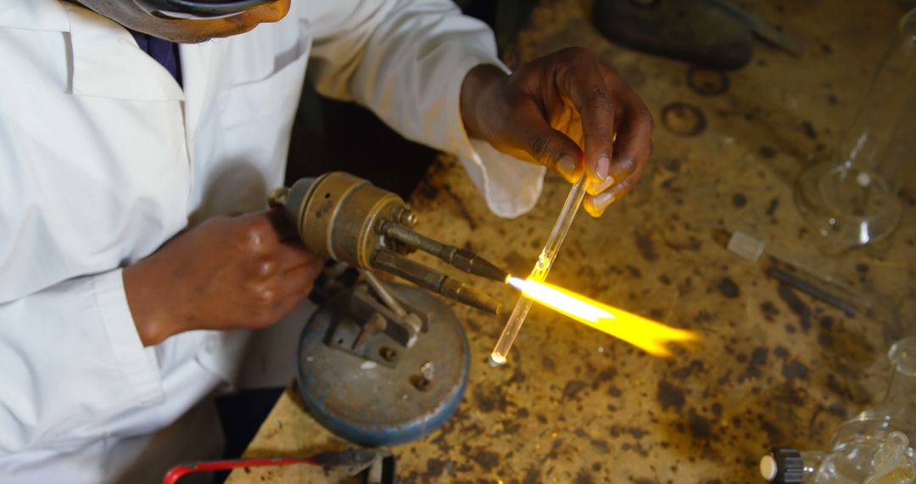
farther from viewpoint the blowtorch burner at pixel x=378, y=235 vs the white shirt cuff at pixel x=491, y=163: The white shirt cuff.
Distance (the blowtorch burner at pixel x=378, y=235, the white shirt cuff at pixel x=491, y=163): 20 cm.
